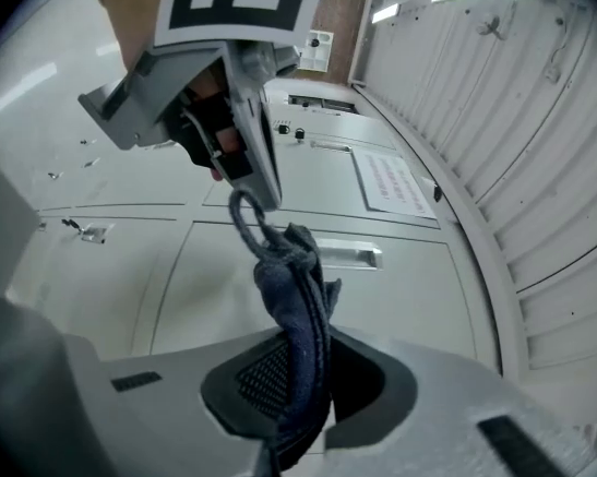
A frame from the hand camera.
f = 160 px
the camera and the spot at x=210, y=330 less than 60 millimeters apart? No.
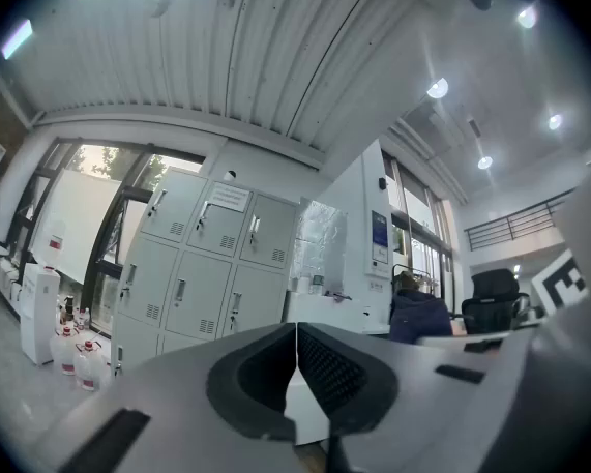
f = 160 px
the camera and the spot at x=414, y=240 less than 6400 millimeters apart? Yes.
